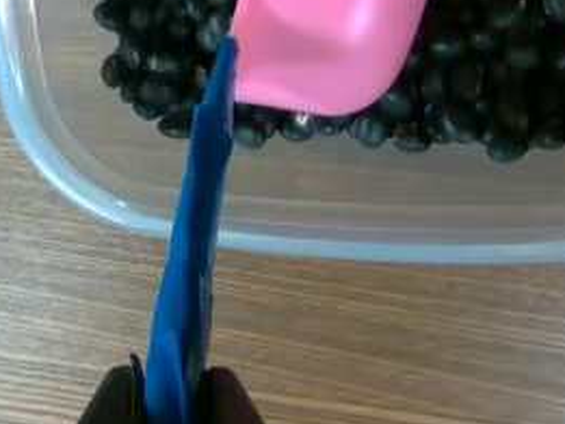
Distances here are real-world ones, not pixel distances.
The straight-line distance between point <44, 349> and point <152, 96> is 14.7 centimetres.
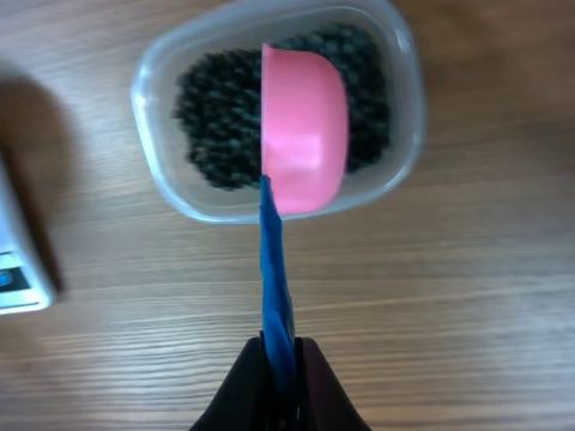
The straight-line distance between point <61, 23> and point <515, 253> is 38.7 centimetres.
